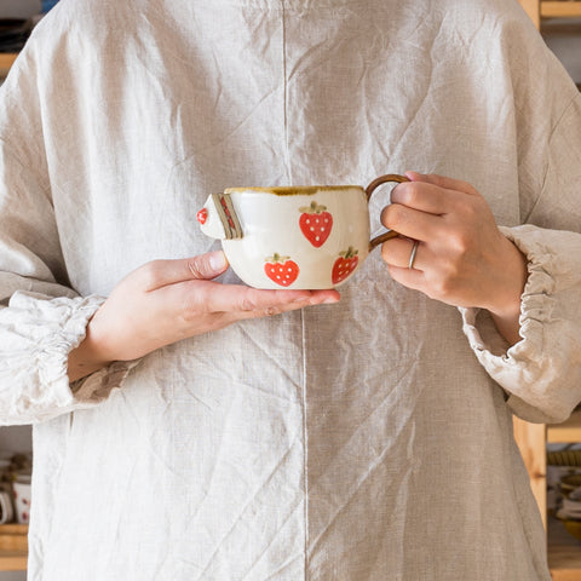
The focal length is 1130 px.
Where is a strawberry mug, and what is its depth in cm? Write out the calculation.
Location: (294, 233)
Edges: (205, 233), (396, 233)
Span in the image = 396 − 205 = 191 px
Actual span ≈ 13.3 cm
Depth = focal length × actual span / span in the image = 1130 × 13.3 / 191 = 78.7 cm
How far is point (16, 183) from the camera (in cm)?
97.0
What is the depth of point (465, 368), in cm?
94.6
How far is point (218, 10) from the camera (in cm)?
95.5
